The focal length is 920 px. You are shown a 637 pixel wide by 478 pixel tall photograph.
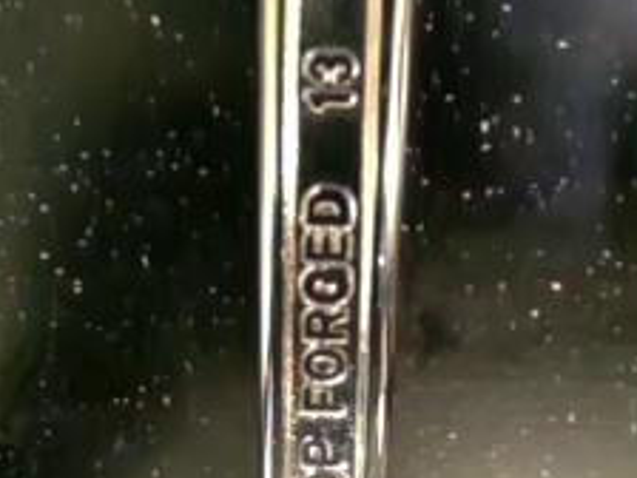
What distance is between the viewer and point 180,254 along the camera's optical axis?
0.290 ft

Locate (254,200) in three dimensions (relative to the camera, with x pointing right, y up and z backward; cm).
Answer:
(-0.6, 0.4, -8.6)

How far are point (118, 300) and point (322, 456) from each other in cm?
2.6

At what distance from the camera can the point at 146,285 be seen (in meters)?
0.09

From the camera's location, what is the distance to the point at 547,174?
8.2 centimetres

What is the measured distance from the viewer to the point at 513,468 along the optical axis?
0.09 m

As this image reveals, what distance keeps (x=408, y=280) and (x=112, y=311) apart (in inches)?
1.15

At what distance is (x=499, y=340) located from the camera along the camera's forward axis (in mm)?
88

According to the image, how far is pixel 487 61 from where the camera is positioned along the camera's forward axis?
0.258ft

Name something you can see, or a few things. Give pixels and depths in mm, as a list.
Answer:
- wrench (339,285): 87 mm

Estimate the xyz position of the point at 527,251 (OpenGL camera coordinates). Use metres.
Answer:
(0.019, -0.001, -0.084)

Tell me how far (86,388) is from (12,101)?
30 millimetres

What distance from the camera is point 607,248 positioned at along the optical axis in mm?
83

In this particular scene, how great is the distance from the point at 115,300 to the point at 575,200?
1.76 inches

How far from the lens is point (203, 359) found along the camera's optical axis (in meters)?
0.09
